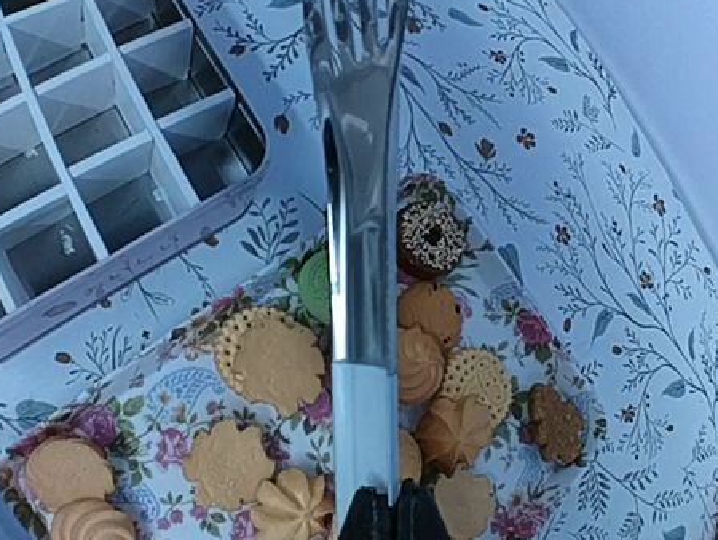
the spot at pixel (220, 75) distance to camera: 250mm.
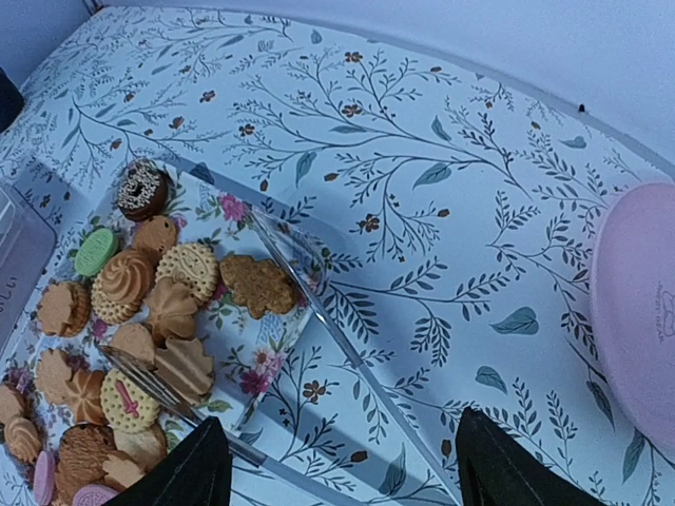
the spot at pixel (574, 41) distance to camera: 228mm.
